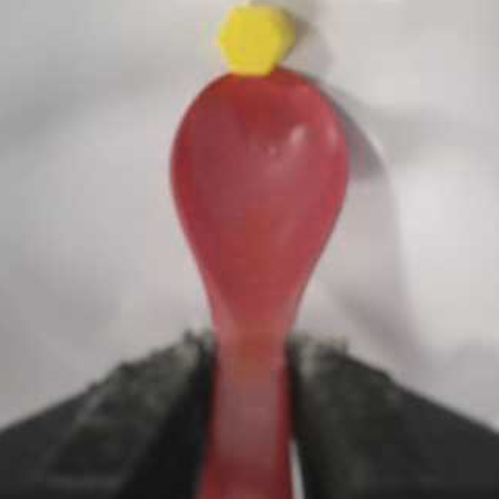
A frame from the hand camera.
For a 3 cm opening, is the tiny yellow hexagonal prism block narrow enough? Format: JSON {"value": true}
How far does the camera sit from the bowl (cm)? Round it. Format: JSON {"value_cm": 21}
